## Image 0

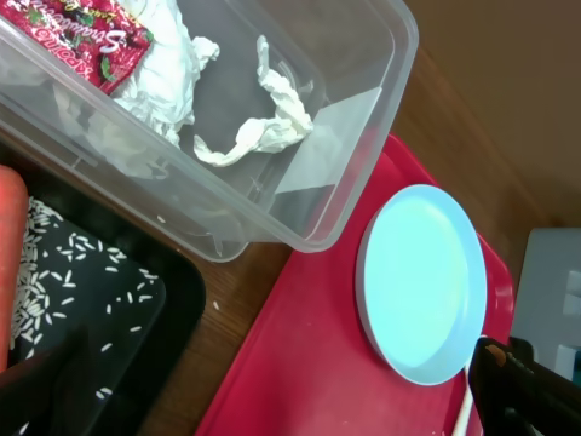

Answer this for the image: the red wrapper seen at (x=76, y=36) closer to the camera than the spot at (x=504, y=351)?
No.
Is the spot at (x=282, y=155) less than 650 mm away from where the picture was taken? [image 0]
Yes.
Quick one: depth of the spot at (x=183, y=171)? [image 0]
Maybe 158 mm.
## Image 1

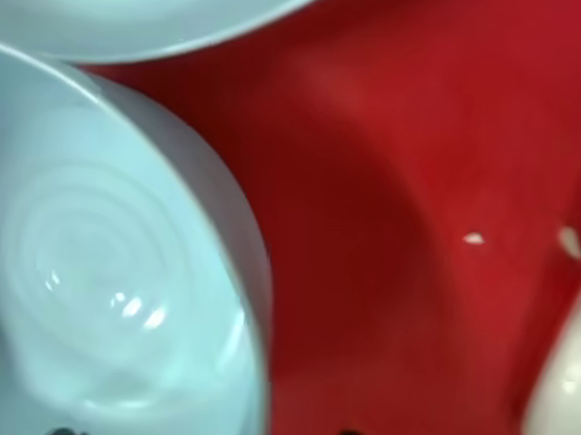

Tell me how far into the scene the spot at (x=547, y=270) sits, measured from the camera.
121 mm or so.
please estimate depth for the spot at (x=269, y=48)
Close to 121 mm.
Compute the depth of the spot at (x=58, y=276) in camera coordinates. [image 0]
The spot at (x=58, y=276) sits about 215 mm away.
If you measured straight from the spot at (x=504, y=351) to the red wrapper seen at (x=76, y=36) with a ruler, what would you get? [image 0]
Roughly 250 mm.
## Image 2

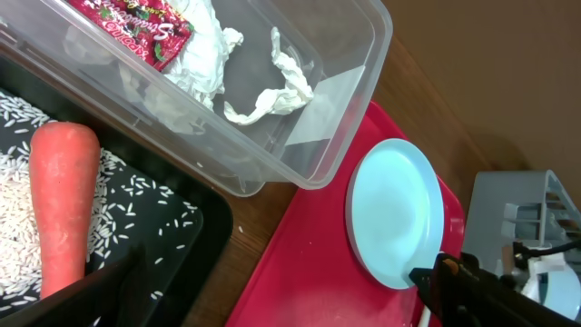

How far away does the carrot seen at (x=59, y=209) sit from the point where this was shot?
Estimated at 174 mm.
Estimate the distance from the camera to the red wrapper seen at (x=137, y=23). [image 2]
219 mm from the camera.
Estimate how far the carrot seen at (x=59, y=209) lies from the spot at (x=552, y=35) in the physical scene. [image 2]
Close to 528 mm.
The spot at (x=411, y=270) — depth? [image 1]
Its depth is about 128 mm.
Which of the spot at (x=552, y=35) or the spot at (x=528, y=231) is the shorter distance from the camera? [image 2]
The spot at (x=552, y=35) is nearer.
